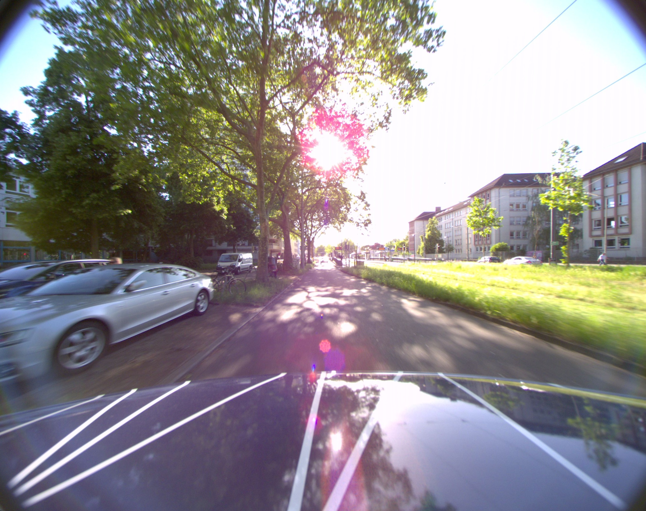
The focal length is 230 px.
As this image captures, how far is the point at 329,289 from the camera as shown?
37.4ft

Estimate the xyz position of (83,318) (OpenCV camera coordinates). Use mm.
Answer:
(-3226, 803, 3037)

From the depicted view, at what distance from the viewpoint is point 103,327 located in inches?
127

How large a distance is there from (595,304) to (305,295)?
9239 mm

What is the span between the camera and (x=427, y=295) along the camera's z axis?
8.13m

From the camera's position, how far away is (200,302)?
19.1 feet

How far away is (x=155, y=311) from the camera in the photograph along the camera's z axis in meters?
4.21

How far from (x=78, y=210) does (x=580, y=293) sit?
79.7 feet

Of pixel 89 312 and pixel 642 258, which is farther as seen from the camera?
pixel 642 258

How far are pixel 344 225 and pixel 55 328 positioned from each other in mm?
47805

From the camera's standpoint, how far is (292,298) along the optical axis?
9.45 meters

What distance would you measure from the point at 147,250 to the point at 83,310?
42.0m

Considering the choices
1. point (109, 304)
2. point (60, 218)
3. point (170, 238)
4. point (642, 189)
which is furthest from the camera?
point (642, 189)

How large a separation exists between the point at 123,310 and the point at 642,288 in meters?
16.7

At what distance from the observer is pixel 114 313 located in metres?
3.46

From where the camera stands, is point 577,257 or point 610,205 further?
point 577,257

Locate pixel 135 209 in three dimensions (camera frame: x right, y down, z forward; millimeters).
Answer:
(-16075, -4135, 19342)

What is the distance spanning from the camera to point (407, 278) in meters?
11.9

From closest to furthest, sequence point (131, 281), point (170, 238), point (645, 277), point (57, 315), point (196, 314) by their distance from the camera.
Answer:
point (57, 315) < point (131, 281) < point (196, 314) < point (645, 277) < point (170, 238)

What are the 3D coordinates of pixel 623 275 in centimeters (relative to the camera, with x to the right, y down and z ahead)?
(1481, 88, 1124)

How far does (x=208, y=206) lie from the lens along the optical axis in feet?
82.1

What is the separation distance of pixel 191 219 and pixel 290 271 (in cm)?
1814

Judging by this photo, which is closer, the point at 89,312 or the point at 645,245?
the point at 89,312
